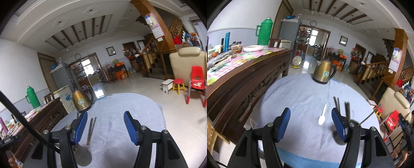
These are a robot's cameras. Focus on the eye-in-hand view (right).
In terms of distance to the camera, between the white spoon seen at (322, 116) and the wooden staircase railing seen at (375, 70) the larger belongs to the wooden staircase railing.
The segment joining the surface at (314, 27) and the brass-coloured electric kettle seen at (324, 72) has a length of 4.253 m.
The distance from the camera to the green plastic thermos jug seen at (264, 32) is 0.534 m.
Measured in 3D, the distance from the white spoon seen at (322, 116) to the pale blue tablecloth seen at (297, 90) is 0.249 m.
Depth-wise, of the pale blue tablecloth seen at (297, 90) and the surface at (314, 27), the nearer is the pale blue tablecloth seen at (297, 90).
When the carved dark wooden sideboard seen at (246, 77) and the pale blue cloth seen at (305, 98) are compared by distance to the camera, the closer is the carved dark wooden sideboard.
